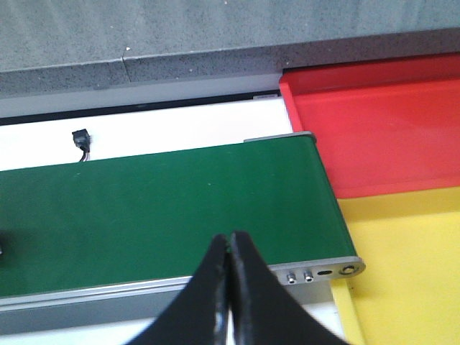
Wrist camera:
Let me know the depth of the yellow tray @ (x=405, y=233). No need to be exact. -> 0.37m
how far to the red tray @ (x=384, y=118) from the fingertips
No need to be exact. -> 0.45m
does the tool need to go right to center on the yellow tray @ (x=405, y=233)
(yes/no) -> Yes
